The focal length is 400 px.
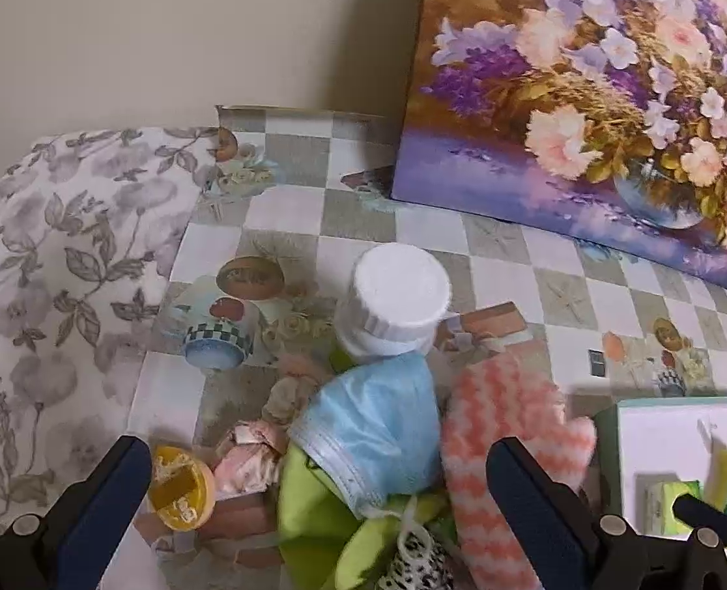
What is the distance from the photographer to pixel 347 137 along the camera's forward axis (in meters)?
0.378

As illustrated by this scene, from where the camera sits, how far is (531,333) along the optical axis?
1.032 feet

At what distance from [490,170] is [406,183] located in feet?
0.265

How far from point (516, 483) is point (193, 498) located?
174 millimetres

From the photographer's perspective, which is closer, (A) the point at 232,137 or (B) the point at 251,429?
(B) the point at 251,429

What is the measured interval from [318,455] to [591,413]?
0.239 m

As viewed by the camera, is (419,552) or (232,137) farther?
(232,137)

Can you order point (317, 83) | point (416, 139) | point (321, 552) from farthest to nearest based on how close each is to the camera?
1. point (317, 83)
2. point (416, 139)
3. point (321, 552)

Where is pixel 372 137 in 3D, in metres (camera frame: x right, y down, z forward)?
(0.012, -0.157, 0.377)

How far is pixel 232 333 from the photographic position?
0.902 ft

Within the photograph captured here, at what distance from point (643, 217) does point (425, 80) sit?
0.286m

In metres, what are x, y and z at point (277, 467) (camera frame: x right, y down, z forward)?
(-0.047, 0.097, 0.207)

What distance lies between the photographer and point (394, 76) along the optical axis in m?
0.388

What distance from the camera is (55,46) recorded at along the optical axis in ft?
0.987

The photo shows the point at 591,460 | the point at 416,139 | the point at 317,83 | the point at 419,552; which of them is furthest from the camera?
the point at 317,83

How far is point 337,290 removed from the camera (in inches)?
12.12

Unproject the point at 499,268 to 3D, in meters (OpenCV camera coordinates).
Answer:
(0.124, -0.025, 0.347)

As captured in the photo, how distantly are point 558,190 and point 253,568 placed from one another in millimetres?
407

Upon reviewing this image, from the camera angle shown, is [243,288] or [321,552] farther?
[243,288]

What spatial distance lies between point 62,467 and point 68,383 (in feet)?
0.213

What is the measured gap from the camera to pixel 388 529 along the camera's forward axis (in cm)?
18.1

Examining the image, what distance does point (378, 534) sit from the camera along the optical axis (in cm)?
17.8

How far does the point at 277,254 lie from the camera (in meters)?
0.319
